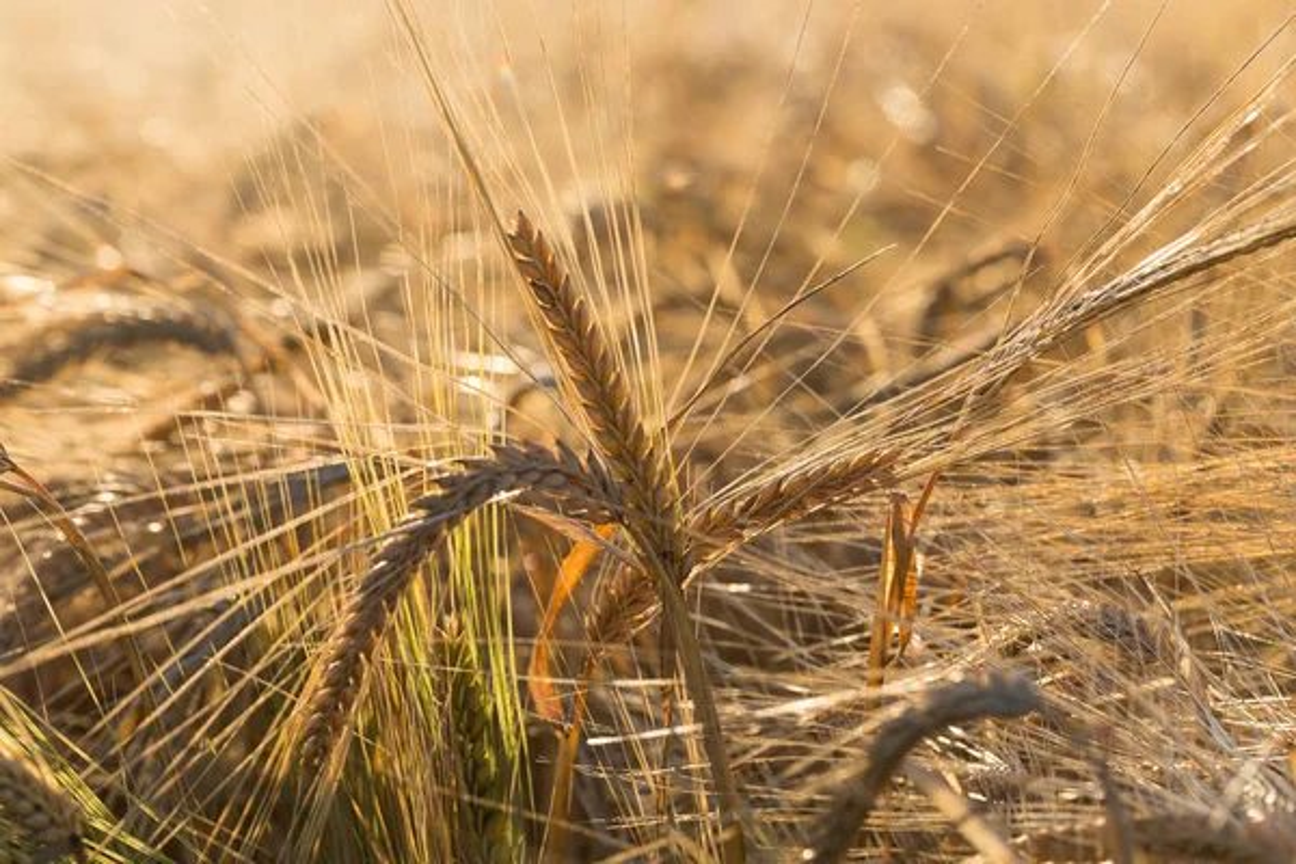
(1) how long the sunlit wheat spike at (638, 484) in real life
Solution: 0.125m
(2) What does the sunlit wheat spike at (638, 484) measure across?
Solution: 0.009m
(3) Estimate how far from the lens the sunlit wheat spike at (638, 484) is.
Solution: 0.406m
